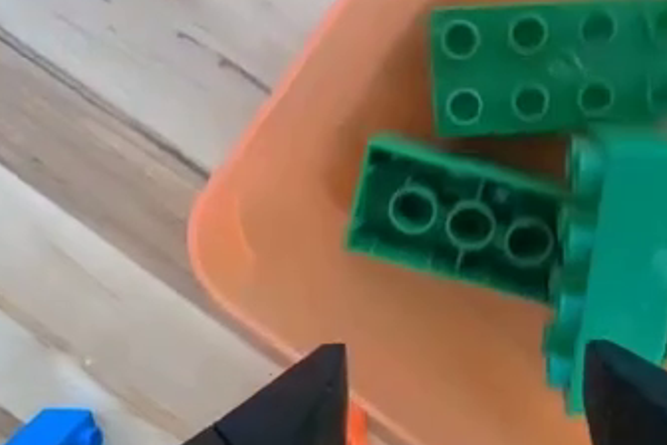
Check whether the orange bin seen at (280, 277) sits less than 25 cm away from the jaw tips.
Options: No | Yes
Yes
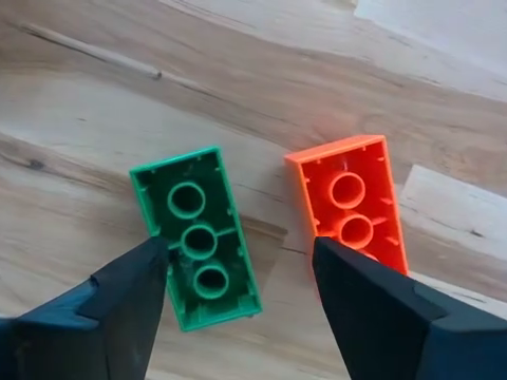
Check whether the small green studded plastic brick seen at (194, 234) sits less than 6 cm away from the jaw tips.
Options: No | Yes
Yes
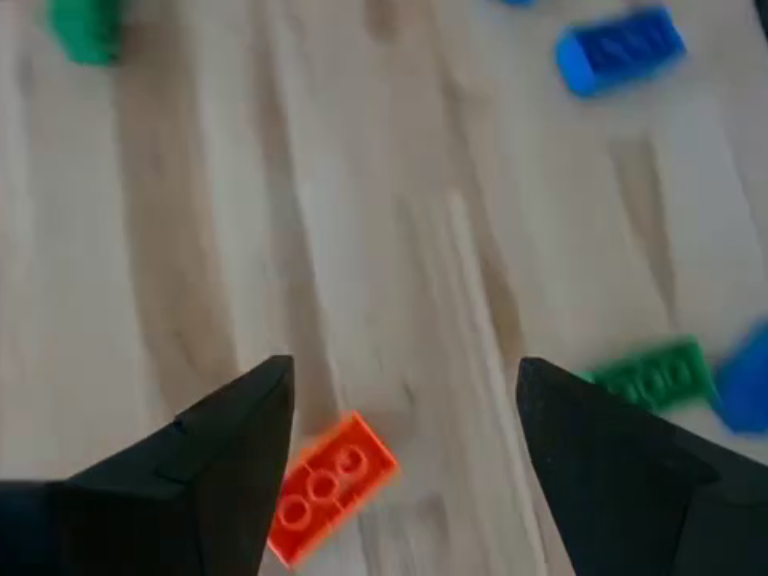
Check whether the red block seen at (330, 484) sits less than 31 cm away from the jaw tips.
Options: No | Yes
Yes
